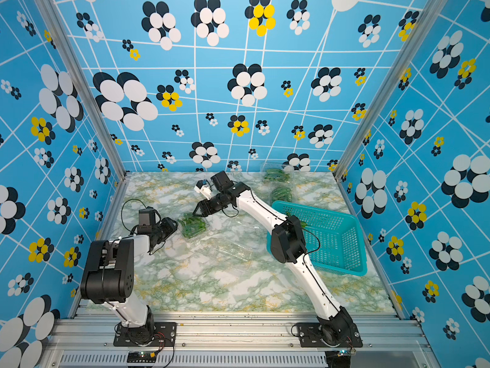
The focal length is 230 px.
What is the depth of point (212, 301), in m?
0.823
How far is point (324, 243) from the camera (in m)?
0.968
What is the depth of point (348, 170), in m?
1.187
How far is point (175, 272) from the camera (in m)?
0.893
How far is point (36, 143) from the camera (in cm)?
67.6
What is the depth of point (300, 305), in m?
0.813
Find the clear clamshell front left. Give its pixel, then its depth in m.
(245, 254), 0.928 m
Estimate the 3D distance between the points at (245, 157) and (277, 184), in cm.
22.7
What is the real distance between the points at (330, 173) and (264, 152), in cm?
39.2
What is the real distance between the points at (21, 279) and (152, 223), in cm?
39.0
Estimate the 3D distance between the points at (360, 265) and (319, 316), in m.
0.266
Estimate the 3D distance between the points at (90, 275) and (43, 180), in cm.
42.5
